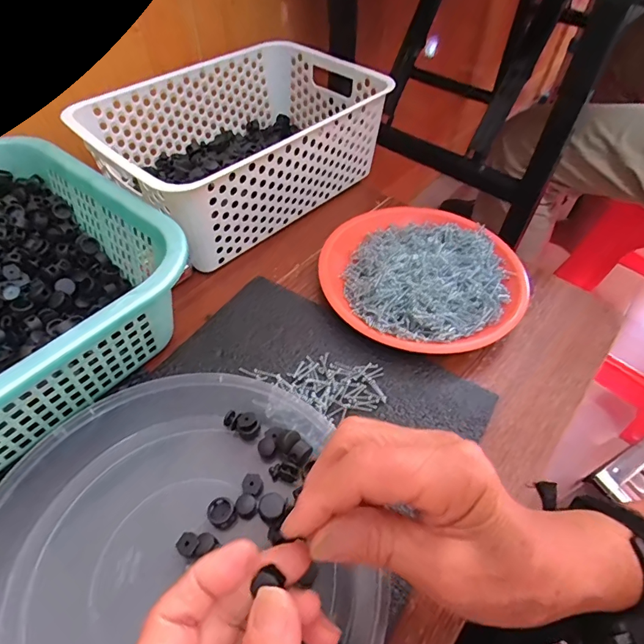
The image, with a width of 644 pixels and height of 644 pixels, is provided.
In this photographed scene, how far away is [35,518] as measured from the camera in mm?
263

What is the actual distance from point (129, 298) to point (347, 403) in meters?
0.177

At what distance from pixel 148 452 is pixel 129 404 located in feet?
0.119

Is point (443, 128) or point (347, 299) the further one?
point (443, 128)

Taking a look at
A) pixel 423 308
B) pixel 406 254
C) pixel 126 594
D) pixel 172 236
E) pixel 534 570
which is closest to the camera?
pixel 534 570

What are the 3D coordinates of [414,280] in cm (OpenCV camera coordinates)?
(8.3, -3.8, 38.6)

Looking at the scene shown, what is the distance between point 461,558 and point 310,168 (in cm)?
37.8

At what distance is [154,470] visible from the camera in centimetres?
30.0

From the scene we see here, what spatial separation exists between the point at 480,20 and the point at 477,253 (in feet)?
3.391

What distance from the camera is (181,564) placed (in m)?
0.269

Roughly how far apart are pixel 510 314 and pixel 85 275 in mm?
390

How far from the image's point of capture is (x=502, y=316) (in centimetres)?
38.2

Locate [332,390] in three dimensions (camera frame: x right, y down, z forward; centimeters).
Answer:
(0.8, 5.5, 34.4)

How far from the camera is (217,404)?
32.6 centimetres

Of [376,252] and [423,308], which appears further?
[376,252]

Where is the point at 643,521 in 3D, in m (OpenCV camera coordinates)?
(0.163, 0.101, 0.217)

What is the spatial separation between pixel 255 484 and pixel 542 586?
0.581 ft

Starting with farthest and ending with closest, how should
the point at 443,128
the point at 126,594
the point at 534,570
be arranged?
the point at 443,128, the point at 126,594, the point at 534,570

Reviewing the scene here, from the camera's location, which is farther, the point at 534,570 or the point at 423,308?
the point at 423,308

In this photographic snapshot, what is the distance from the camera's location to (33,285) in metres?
0.384

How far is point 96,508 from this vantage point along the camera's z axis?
279mm

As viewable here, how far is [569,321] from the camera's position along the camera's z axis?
0.418m

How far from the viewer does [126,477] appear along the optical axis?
29.3cm
